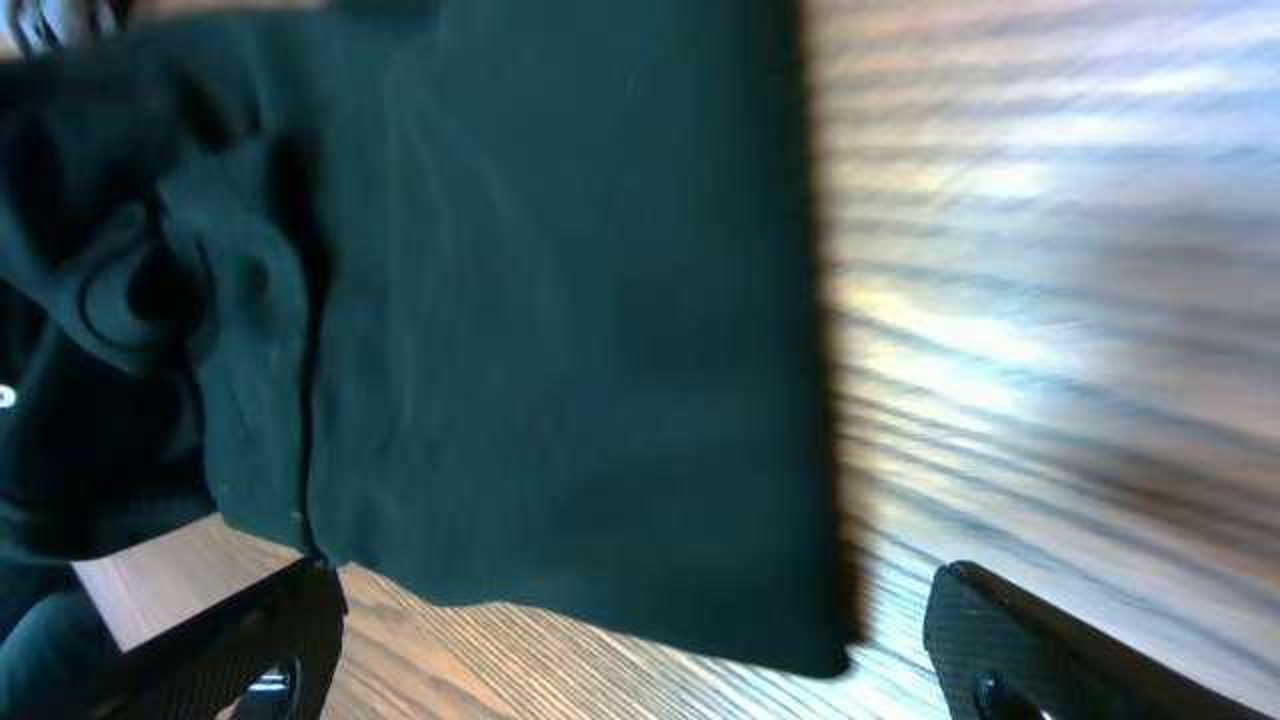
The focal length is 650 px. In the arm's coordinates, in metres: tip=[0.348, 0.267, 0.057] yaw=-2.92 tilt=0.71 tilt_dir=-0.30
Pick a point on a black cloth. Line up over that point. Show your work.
Black cloth: pixel (429, 217)
Going straight down, the gripper lands at: (800, 493)
Gap right in the image ≈ -0.122 m
Gap up in the image ≈ 0.068 m
Image right, in the arm's axes = (cos(yaw), sin(yaw)) = (cos(-2.92), sin(-2.92)) = (-0.976, -0.220)
Image up, in the arm's axes = (-sin(yaw), cos(yaw)) = (0.220, -0.976)
Move = gap right × image right + gap up × image up = -0.122 × (-0.976, -0.220) + 0.068 × (0.220, -0.976) = (0.134, -0.040) m
Target = tip + move = (0.348, 0.267) + (0.134, -0.040) = (0.482, 0.227) m
Distance to move = √(0.134² + (-0.040)²) = 0.140 m
Lined up to begin with (within 0.02 m)? 0.140 ≥ 0.02, so no
